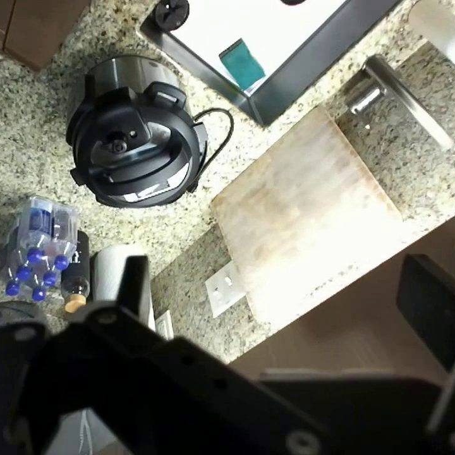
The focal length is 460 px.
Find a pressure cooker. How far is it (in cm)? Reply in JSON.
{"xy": [133, 139], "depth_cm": 76.5}
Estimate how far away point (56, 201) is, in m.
1.16
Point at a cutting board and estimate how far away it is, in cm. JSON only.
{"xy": [303, 209], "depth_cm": 102.2}
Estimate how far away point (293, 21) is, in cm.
109.8
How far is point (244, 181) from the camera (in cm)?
117.8
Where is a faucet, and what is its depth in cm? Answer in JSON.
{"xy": [407, 105], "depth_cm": 72.7}
